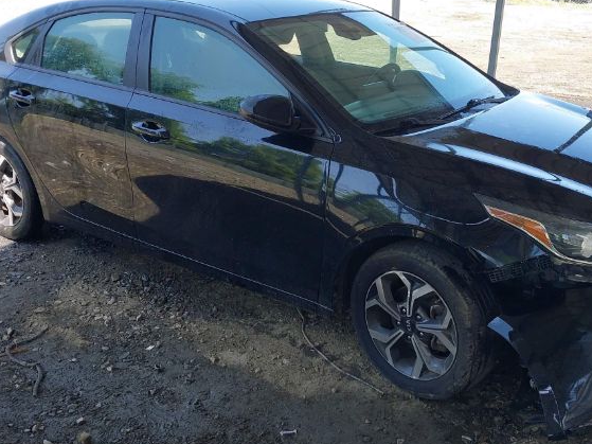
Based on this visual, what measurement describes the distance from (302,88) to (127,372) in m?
1.61

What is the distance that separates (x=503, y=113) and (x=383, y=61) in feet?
2.39

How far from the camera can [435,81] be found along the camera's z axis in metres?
3.89

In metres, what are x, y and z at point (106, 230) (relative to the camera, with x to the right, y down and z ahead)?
(-1.11, 0.05, 4.18)

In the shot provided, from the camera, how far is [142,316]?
393 cm

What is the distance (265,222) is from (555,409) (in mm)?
1558

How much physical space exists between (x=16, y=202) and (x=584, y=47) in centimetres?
1443

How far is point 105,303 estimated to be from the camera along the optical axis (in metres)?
4.06

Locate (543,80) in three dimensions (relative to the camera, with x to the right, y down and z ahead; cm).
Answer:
(403, -231, 1106)

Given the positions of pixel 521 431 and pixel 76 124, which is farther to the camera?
pixel 76 124

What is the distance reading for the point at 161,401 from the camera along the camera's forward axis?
3208 millimetres

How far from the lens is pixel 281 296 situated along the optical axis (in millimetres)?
3483

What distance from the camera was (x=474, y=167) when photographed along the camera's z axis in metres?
2.91

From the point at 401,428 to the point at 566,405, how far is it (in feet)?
2.33

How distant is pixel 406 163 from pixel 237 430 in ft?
4.45

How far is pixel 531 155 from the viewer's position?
10.1 ft

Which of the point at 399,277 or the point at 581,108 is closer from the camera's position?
the point at 399,277

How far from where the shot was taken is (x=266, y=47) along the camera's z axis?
136 inches

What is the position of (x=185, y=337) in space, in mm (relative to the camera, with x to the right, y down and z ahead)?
(-577, 608, 3712)

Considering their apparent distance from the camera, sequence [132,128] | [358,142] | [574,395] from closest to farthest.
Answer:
[574,395] → [358,142] → [132,128]

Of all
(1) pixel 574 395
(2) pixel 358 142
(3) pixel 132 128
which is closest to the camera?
(1) pixel 574 395

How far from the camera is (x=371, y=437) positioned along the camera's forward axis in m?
2.93

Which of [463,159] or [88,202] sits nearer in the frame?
[463,159]
